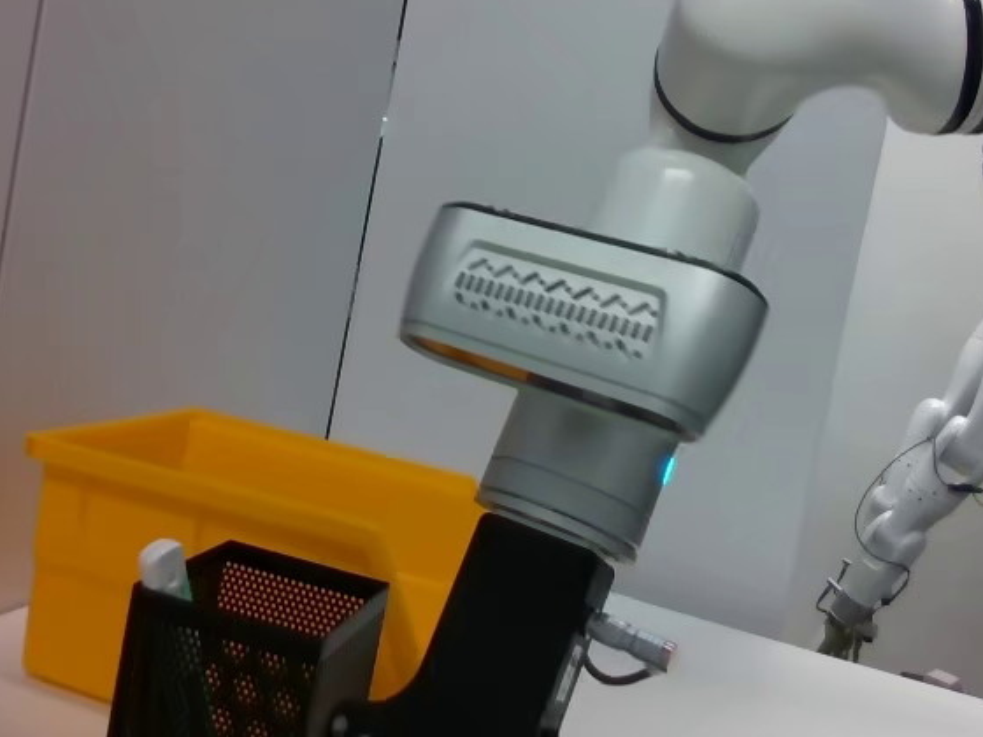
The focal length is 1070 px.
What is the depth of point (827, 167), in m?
0.832
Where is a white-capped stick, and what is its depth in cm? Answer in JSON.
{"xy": [165, 567], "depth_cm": 37.3}
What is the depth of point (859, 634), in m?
1.998
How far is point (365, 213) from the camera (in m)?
0.924
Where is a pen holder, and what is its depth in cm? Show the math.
Pixel: (251, 650)
Edge pixels: (124, 632), (372, 672)
Span in pixels = √((372 - 124)² + (672 - 632)²) = 251 px
Real span ≈ 9.3 cm
Depth = focal length × real span / span in pixels = 1070 × 9.3 / 251 = 39.6 cm
